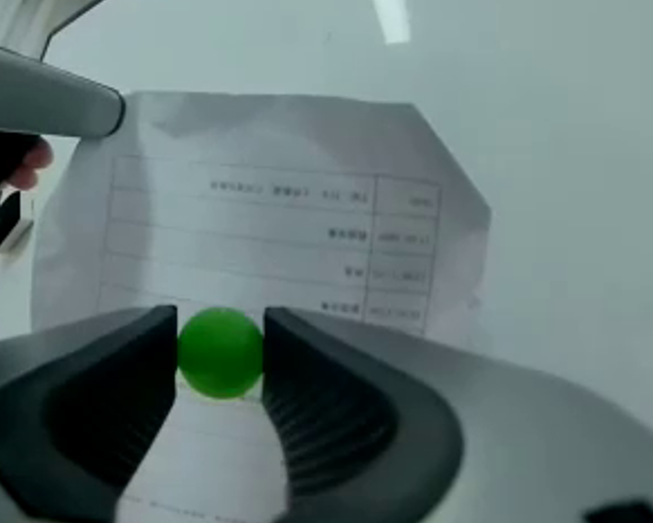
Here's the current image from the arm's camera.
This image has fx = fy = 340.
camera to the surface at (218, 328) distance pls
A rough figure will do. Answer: around 116 mm
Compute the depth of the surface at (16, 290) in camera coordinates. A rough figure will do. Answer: around 364 mm
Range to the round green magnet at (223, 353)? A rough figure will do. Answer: around 116 mm
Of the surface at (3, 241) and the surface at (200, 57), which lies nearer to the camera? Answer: the surface at (200, 57)
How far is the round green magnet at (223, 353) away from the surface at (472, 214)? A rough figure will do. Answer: around 147 mm
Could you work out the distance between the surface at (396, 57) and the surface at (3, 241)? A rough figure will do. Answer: around 543 mm
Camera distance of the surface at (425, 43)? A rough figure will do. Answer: around 200 mm
